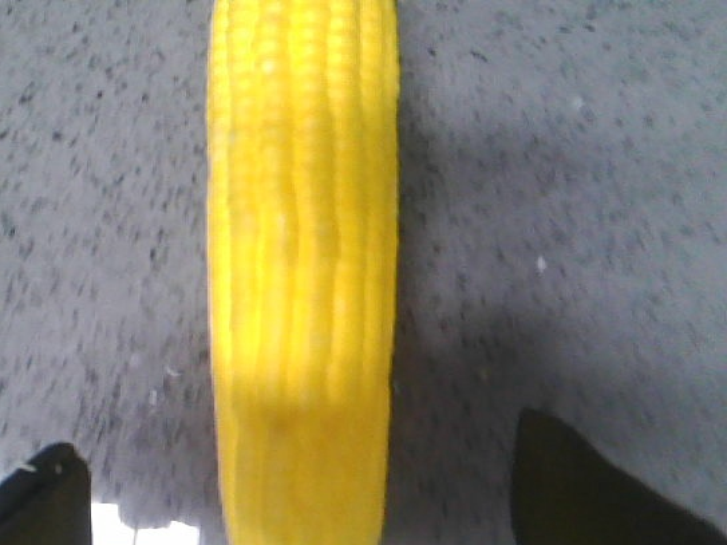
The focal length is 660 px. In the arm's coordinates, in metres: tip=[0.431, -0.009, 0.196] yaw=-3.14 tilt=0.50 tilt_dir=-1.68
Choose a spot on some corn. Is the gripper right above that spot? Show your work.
Corn: at (303, 70)
Going straight down, the gripper lands at: (301, 466)
Gap right in the picture: about 0.002 m
Gap up in the picture: about 0.090 m
Picture right, in the arm's axes = (cos(yaw), sin(yaw)) = (cos(-3.14), sin(-3.14)) = (-1.000, -0.002)
Picture up, in the arm's axes = (-sin(yaw), cos(yaw)) = (0.002, -1.000)
Move = gap right * picture right + gap up * picture up = 0.002 * (-1.000, -0.002) + 0.090 * (0.002, -1.000) = (-0.002, -0.090) m
Target = tip + move = (0.431, -0.009) + (-0.002, -0.090) = (0.429, -0.099) m
Length of the move = sqrt((-0.002)^2 + (-0.090)^2) = 0.090 m
Lined up (within 0.02 m)? 0.090 >= 0.02, so no
